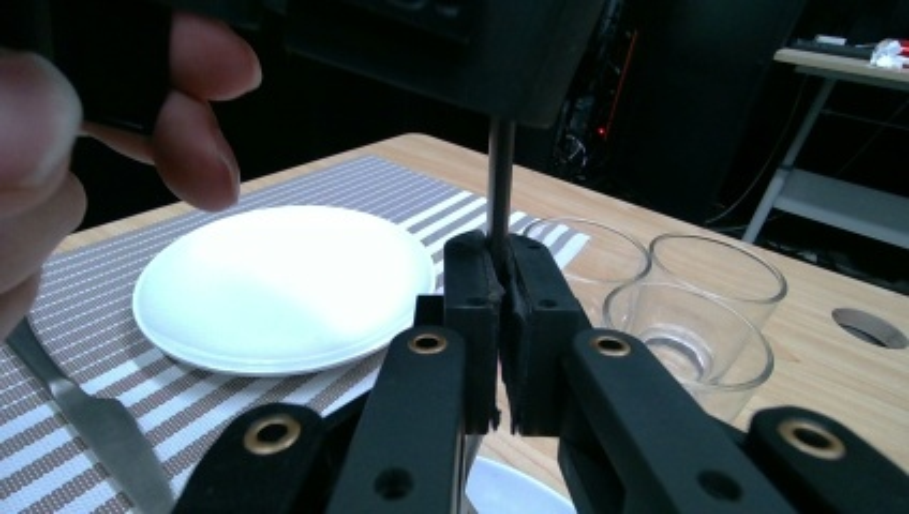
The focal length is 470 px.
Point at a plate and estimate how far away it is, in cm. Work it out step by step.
Pixel: (275, 294)
Edge pixels: (133, 307), (433, 274)
Span in the image = sqrt((433 - 133)^2 + (307 - 274)^2) = 302 px
Actual span ≈ 19.3 cm
Depth = focal length * actual span / span in the image = 470 * 19.3 / 302 = 30.0 cm
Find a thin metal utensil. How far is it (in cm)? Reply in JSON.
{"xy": [99, 416], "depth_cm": 23.8}
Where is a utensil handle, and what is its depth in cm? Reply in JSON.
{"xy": [24, 341], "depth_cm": 27.4}
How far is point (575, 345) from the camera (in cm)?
7.3
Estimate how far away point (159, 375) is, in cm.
26.6
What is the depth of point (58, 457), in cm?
22.0
